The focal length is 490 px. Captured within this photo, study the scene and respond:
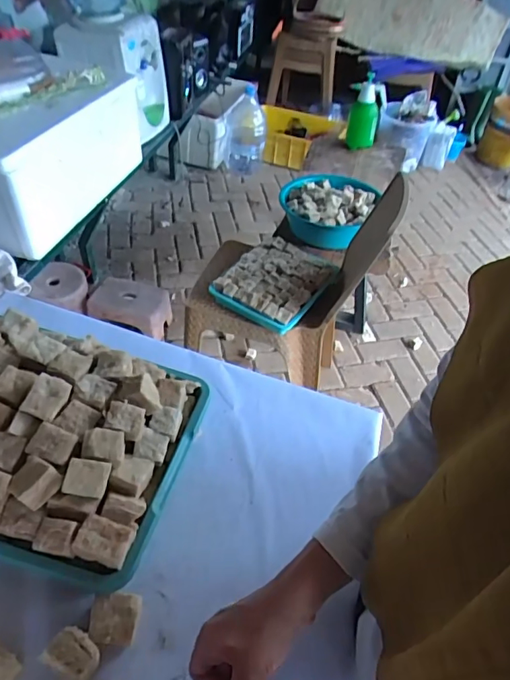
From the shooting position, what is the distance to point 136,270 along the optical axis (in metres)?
2.141

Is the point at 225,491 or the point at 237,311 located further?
the point at 237,311

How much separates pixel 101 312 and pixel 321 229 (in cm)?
83.3

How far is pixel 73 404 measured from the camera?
20.43 inches

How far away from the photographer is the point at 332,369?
1813mm

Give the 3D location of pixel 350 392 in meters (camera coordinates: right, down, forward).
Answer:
(0.338, 0.185, 1.730)

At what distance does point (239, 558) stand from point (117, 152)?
1.604 m

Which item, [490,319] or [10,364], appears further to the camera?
[10,364]

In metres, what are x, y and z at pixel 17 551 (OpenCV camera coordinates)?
(-0.221, 0.196, 0.453)

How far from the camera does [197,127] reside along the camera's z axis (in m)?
2.432

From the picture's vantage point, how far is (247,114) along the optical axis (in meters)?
2.688

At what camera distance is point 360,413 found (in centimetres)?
68.6

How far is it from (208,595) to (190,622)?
3.1 cm

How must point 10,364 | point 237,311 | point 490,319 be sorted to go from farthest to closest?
point 237,311 → point 10,364 → point 490,319

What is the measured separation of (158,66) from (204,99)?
54.4 centimetres

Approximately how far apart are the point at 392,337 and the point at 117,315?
41.69 inches

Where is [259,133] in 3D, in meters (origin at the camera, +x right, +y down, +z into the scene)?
(0.024, -1.146, 2.706)

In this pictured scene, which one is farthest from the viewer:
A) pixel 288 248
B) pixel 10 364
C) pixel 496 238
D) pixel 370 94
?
pixel 496 238

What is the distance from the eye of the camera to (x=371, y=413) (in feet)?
2.259

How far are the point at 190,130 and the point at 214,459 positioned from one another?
85.67 inches

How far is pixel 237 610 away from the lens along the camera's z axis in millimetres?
397

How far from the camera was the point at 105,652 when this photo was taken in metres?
0.435

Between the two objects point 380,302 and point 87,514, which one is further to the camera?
point 380,302
